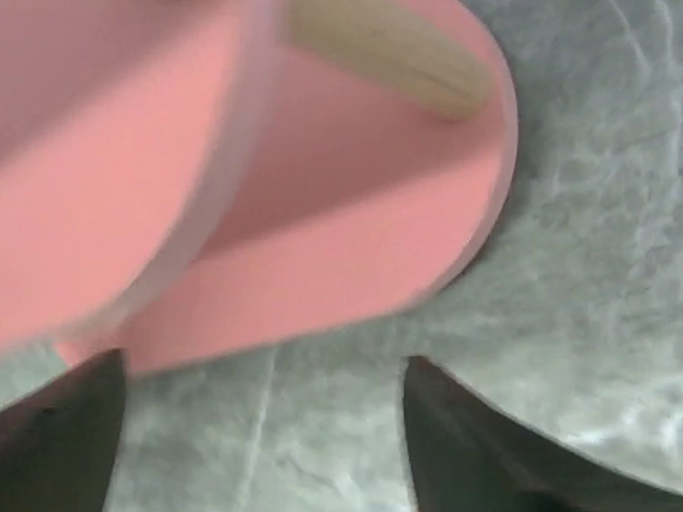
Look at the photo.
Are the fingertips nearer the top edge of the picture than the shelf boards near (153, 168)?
No
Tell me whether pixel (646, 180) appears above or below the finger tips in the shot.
Above
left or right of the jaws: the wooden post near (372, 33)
Right
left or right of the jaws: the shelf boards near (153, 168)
Left
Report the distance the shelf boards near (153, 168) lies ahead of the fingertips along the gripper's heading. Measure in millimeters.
65 millimeters
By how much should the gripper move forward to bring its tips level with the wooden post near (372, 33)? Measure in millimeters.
126 millimeters
